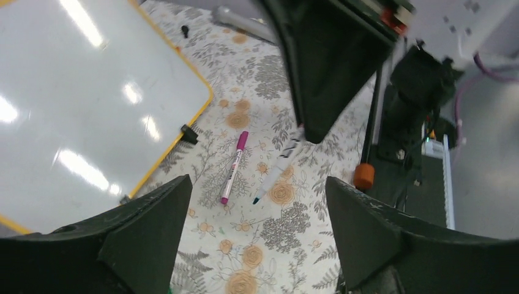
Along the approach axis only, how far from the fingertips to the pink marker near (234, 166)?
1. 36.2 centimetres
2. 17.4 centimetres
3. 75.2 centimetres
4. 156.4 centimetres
2
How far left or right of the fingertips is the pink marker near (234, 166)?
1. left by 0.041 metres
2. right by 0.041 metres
1
